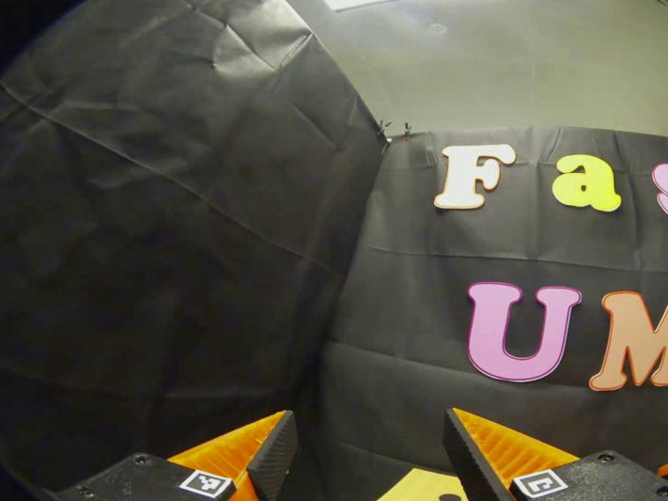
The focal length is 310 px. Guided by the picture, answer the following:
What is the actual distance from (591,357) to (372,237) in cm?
82.0

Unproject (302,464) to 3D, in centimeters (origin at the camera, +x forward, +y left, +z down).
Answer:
(74.6, 13.8, 79.6)

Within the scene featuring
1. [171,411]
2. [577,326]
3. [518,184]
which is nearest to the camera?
[171,411]

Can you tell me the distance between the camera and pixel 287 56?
61.8cm

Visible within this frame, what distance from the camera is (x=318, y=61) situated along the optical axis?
0.73 meters

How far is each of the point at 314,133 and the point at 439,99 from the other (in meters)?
1.12

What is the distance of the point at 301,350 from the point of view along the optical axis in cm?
77.7

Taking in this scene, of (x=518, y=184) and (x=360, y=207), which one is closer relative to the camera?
(x=518, y=184)

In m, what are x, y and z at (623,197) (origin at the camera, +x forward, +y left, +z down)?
(0.535, -0.810, -0.196)

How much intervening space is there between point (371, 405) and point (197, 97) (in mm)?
984

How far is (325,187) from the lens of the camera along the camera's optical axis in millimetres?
843

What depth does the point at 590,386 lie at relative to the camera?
17.96 inches

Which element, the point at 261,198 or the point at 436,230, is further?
the point at 436,230

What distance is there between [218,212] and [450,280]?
643mm

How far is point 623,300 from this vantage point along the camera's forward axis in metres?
0.48

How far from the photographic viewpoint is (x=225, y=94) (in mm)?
496

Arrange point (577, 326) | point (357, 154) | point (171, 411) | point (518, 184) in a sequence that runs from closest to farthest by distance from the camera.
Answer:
1. point (171, 411)
2. point (577, 326)
3. point (518, 184)
4. point (357, 154)

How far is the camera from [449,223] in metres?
0.88

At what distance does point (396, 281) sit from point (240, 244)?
0.52 metres

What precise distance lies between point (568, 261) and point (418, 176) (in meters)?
0.62

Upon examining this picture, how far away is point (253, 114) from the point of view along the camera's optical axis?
0.57 m

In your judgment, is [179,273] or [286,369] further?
[286,369]

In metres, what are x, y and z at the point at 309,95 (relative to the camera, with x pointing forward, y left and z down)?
(0.723, 0.082, -0.486)
